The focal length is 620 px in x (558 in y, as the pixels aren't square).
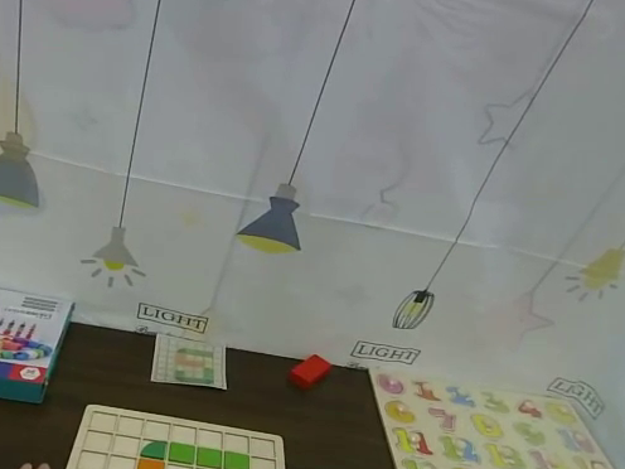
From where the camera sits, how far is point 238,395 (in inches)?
29.17

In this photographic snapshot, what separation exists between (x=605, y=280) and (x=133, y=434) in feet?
1.923

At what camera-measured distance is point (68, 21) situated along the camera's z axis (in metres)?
0.578

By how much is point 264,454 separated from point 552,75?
513 mm

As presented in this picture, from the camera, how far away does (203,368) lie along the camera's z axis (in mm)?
766

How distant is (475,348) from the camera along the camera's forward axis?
0.842 m

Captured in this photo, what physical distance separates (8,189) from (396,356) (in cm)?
54.5

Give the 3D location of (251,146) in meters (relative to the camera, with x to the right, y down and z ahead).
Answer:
(-0.065, -0.101, 0.656)

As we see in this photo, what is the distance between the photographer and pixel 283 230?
71.0 cm

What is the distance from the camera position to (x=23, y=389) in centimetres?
62.3

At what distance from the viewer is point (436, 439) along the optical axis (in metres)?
0.758

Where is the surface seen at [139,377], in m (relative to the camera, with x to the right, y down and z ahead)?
(-0.209, 0.192, 0.720)

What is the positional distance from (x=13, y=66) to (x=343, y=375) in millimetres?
569

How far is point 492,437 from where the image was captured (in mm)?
790

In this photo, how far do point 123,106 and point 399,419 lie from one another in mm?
523

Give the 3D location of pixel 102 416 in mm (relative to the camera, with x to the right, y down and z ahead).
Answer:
(-230, 222, 642)

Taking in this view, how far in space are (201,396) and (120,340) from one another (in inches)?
6.06

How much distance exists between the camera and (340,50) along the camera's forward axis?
0.616m
